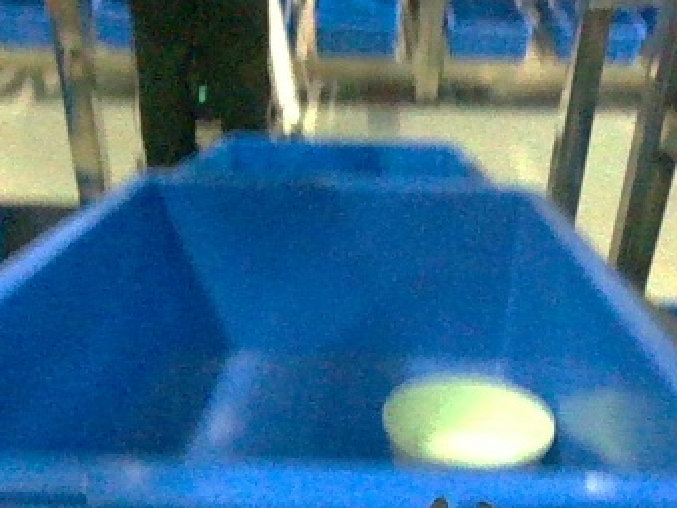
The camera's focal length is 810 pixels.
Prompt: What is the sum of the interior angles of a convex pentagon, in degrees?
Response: 540 degrees

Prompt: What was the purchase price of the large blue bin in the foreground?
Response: The purchase price of the blue bin cannot be determined from the photo.

Prompt: How far from the camera would you say pixel (226, 442) is?
Response: The range from the camera to pixel (226, 442) is 616 mm.

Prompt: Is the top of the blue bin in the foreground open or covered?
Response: It is open.

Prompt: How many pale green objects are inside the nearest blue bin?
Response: There is one pale green object inside the nearest blue bin.

Prompt: Find the distance between pixel (541, 416) and the camera.
Response: The distance between the lens and pixel (541, 416) is 562 mm.

Prompt: Let me know the depth of the green bowl at (471, 420).
Response: The estimated depth of the green bowl at (471, 420) from the camera is 599 mm.

